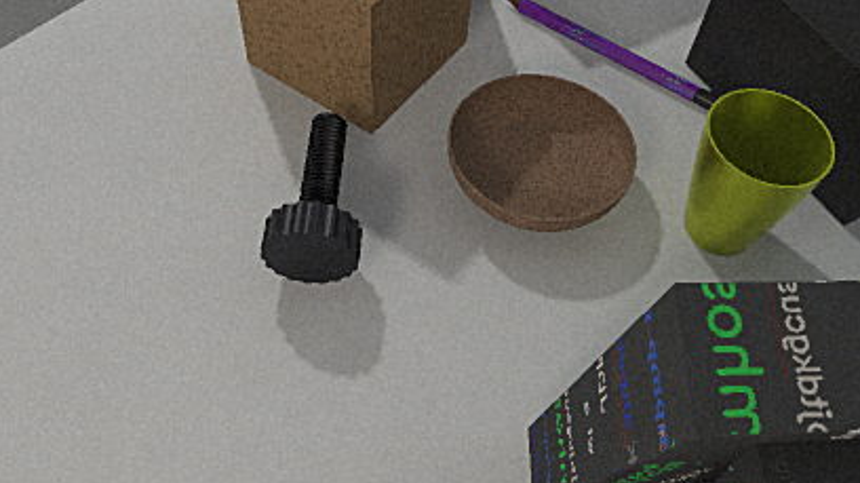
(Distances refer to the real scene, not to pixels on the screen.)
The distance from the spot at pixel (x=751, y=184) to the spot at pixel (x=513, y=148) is 11.6cm.
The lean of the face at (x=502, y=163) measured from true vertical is 90 degrees.
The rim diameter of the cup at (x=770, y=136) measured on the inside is 4.9cm.
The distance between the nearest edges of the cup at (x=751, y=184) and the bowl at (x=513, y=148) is 2.4cm.
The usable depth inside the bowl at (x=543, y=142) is 1.9cm.
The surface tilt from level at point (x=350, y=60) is 90 degrees.
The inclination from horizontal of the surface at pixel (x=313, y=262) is 90 degrees.
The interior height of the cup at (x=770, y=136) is 5.6cm.
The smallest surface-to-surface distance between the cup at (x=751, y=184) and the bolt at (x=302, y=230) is 14.0cm.
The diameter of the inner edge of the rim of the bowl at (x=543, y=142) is 8.2cm.
